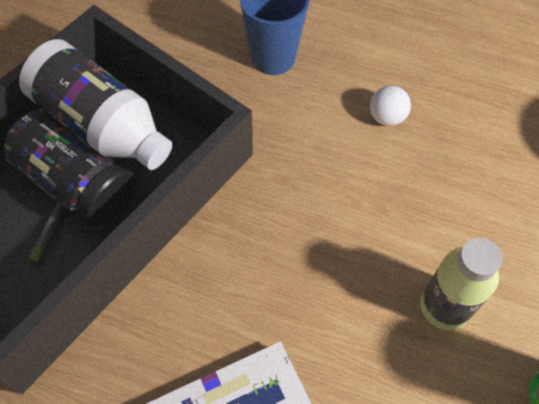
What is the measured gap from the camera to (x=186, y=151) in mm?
666

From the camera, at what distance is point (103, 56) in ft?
2.297

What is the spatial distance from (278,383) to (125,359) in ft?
0.436

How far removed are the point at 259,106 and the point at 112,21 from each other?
0.167m

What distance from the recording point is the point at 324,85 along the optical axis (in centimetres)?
70.9

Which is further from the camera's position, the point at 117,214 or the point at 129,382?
the point at 117,214

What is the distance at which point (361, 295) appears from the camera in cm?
60.1

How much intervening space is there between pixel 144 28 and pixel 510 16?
409mm

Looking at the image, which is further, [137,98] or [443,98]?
[443,98]

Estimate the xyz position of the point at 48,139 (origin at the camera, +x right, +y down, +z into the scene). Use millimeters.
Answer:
(-195, -55, 595)

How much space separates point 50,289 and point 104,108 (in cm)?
16.9

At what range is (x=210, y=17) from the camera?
75.2cm

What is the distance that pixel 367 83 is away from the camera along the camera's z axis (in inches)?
27.99

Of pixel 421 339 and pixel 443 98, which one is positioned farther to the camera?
pixel 443 98

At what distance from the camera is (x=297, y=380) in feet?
1.796

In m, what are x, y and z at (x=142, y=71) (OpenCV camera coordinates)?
(-0.126, -0.129, 0.670)

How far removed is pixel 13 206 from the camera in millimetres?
636
